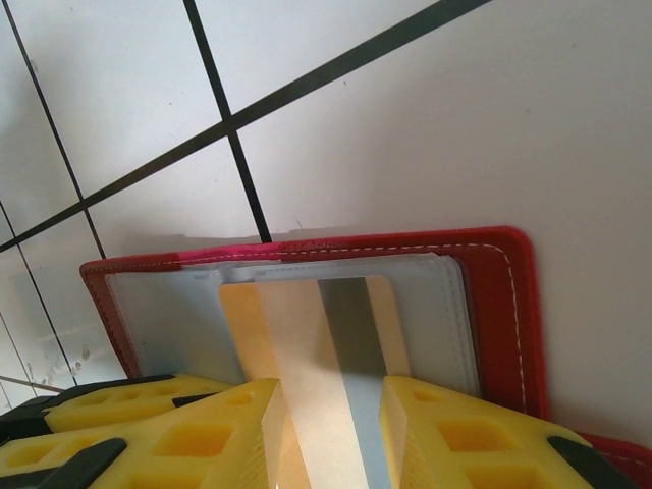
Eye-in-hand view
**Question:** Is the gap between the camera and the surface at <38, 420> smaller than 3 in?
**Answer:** no

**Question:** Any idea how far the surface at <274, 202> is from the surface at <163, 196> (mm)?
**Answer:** 49 mm

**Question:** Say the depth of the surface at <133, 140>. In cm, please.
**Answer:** 13.3 cm

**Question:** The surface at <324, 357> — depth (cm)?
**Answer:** 10.3 cm

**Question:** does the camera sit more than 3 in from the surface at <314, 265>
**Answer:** yes

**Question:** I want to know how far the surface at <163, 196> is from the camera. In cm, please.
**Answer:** 13.2 cm

